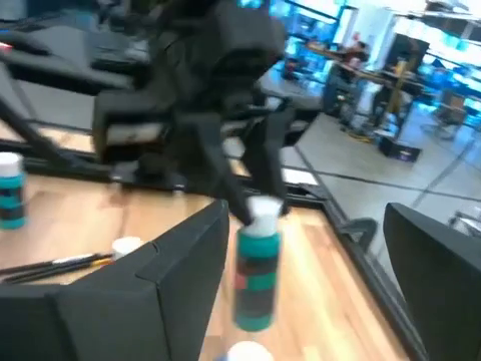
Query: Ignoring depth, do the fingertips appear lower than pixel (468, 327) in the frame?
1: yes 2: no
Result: 2
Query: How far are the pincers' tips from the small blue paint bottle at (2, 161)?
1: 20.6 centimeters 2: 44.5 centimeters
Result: 2
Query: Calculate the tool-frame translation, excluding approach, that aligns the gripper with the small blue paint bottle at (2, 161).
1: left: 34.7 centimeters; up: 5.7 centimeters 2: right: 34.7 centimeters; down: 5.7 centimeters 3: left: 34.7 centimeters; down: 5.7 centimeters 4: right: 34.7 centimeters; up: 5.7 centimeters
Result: 3
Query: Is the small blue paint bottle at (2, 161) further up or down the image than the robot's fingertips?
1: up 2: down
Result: 1
